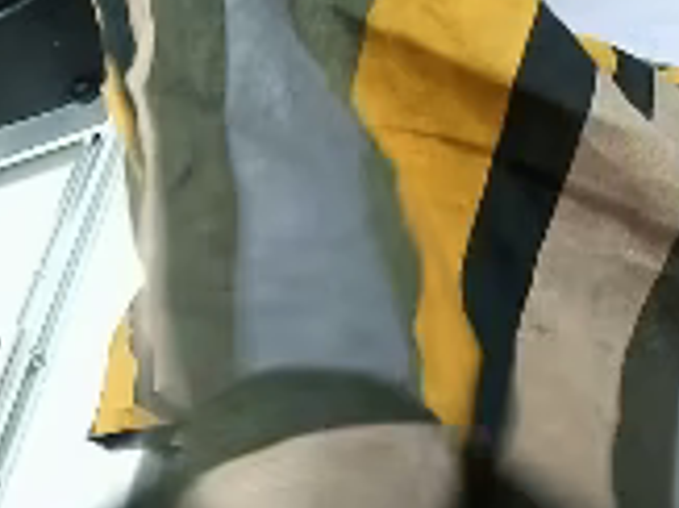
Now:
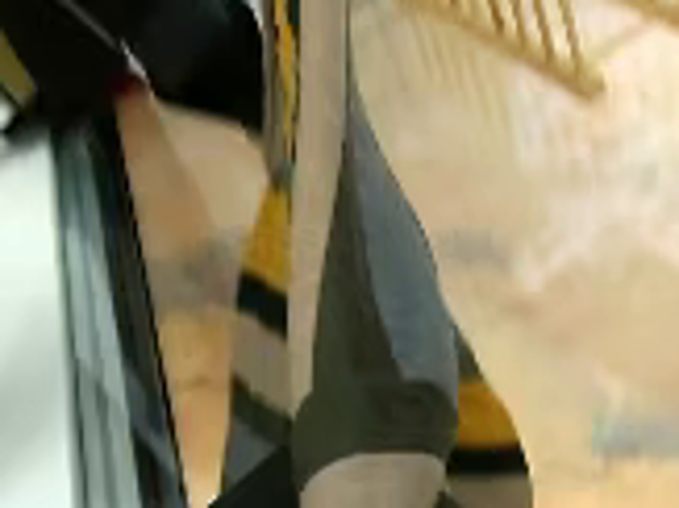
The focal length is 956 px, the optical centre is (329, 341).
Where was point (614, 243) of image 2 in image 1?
out of view
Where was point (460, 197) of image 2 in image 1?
out of view
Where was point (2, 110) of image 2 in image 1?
out of view
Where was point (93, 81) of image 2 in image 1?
out of view
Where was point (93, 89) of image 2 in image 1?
out of view
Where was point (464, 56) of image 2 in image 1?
out of view
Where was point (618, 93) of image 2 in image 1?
out of view
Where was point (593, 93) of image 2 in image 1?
out of view
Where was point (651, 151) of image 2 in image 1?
out of view
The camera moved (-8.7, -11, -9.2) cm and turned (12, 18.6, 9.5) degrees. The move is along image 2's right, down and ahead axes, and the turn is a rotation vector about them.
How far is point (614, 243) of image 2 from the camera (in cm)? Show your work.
Match in image 1: out of view, so can't triangulate
Depth by eye ≈ 62.3 cm
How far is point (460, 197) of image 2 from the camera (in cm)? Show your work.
Match in image 1: out of view, so can't triangulate
Depth by eye ≈ 71.1 cm
